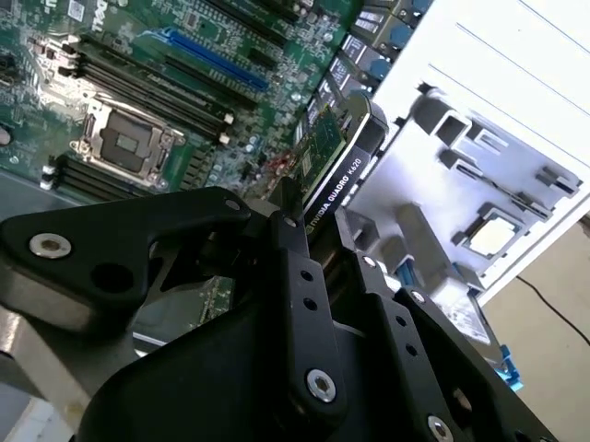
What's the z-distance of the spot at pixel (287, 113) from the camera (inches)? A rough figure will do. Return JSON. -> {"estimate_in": 14}
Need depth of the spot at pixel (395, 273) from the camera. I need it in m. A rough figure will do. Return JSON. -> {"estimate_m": 0.43}
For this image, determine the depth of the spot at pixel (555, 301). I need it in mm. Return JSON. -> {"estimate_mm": 1699}
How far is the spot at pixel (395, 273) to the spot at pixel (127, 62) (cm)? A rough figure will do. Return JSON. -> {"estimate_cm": 36}
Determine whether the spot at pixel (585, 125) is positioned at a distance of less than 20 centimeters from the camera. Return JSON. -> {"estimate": false}
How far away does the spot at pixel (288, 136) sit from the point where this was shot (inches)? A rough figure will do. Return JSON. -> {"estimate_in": 14}
